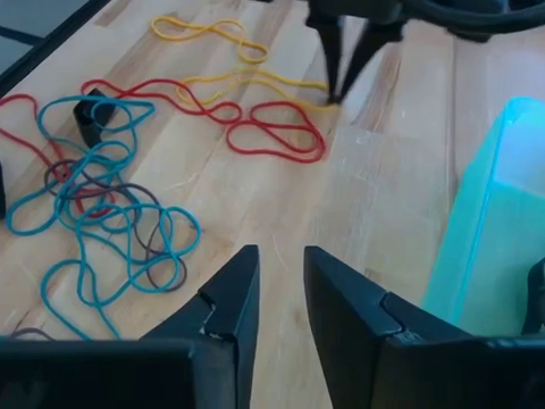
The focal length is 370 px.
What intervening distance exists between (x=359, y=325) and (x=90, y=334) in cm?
18.5

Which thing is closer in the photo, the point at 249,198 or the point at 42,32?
the point at 249,198

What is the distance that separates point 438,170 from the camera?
0.302 m

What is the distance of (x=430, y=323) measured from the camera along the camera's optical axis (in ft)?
0.215

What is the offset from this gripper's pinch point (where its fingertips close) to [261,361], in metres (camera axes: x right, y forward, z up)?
(-0.011, 0.097, -0.070)

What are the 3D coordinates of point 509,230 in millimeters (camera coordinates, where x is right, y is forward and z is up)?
(173, 278, -19)

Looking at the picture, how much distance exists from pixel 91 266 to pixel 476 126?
1.097ft

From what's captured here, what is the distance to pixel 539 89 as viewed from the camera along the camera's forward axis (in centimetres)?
38.0

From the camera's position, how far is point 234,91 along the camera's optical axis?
1.081 feet

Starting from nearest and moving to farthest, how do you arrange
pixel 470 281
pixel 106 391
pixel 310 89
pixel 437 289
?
pixel 106 391, pixel 437 289, pixel 470 281, pixel 310 89

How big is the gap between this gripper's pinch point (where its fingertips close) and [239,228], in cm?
14.5

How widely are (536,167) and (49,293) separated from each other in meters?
0.349

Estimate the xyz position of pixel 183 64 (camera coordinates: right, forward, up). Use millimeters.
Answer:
(-84, 344, 132)

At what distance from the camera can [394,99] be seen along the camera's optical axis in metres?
0.347

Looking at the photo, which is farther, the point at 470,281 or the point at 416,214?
the point at 416,214

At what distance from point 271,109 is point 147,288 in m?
0.183

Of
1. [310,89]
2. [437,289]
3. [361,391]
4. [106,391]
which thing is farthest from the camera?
[310,89]

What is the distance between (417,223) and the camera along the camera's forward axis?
0.890ft

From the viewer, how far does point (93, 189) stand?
0.829 feet

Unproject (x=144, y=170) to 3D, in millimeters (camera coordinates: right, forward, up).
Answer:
(-95, 270, 25)

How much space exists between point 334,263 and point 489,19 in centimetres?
19.5

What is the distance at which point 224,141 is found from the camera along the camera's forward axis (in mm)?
295

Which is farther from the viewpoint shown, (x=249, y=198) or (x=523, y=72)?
(x=523, y=72)

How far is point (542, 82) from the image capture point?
1.275 ft

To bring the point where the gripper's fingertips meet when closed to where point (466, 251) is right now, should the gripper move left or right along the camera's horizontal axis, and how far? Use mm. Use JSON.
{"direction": "right", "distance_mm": 96}

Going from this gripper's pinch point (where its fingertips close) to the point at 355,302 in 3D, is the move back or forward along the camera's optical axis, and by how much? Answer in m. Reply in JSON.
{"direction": "back", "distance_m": 0.037}

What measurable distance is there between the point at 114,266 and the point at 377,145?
0.728 ft
